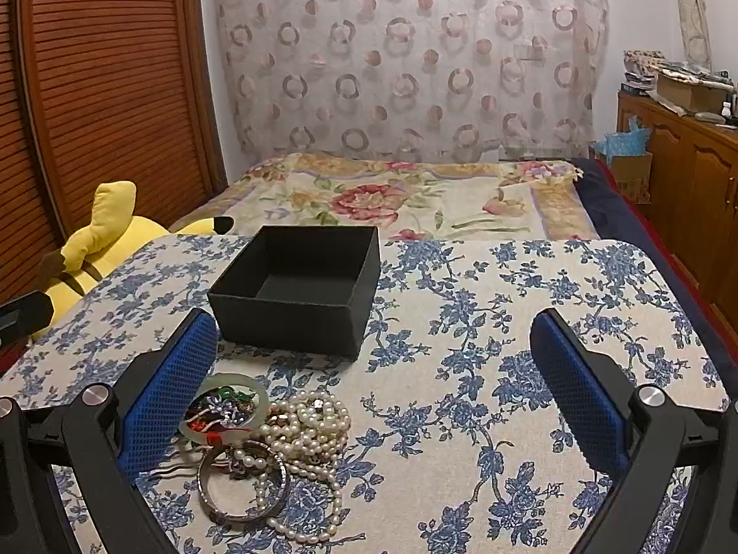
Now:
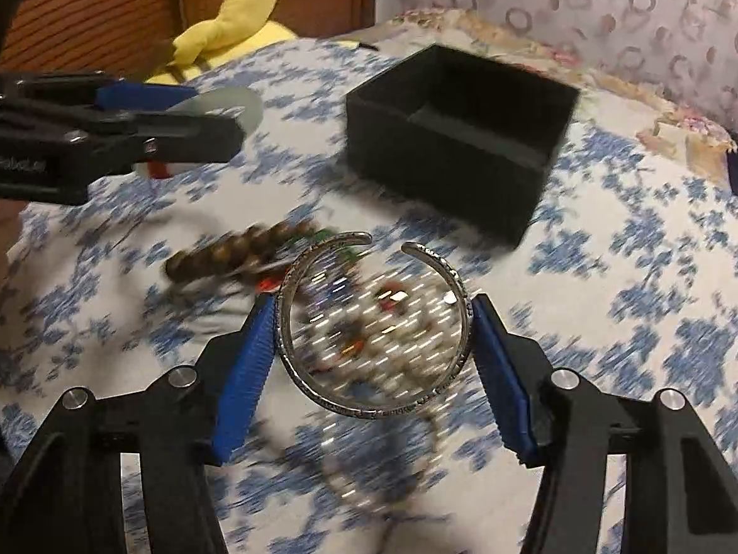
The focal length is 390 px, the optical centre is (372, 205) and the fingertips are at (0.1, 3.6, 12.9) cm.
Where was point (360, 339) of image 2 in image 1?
[265, 447]
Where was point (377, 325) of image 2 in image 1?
[273, 435]
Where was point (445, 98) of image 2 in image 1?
[283, 265]
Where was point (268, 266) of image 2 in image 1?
[193, 418]
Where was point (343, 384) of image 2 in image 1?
[263, 475]
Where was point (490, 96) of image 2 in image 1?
[312, 256]
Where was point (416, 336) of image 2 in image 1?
[299, 435]
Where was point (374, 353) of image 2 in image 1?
[276, 452]
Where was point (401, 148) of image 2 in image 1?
[253, 321]
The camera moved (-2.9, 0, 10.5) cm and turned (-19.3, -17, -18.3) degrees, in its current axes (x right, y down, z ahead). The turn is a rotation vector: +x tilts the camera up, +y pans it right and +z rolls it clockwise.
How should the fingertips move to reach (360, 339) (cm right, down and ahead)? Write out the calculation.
In image 1: (265, 447)
Lens distortion: too large to triangulate
Depth by eye ≈ 12.7 cm
Right of the camera ≈ -0.4 cm
Down from the camera ≈ 4.6 cm
Offset = (right, down, depth) − fingertips = (-0.4, 4.6, 12.7) − (0.1, 3.6, 12.9) = (-0.5, 1.0, -0.2) cm
Would the fingertips close on that exact spot? yes
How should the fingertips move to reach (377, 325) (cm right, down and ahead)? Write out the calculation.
In image 1: (273, 435)
Lens distortion: too large to triangulate
Depth by eye ≈ 12.9 cm
Right of the camera = (x − centre x) × depth ÷ focal length = (377 − 372) × 12.9 ÷ 390 = 0.2 cm
Down from the camera = (y − centre y) × depth ÷ focal length = (325 − 205) × 12.9 ÷ 390 = 4.0 cm
Offset = (right, down, depth) − fingertips = (0.2, 4.0, 12.9) − (0.1, 3.6, 12.9) = (0.1, 0.4, 0.0) cm
Would the fingertips close on that exact spot? yes
